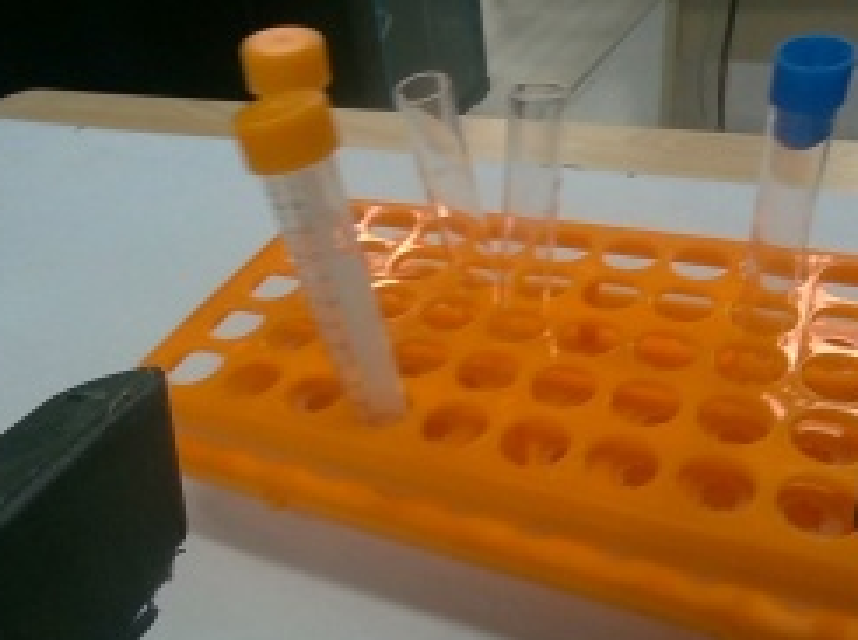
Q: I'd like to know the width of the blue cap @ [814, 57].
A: 1.5cm
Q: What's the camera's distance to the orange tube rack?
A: 18.9cm
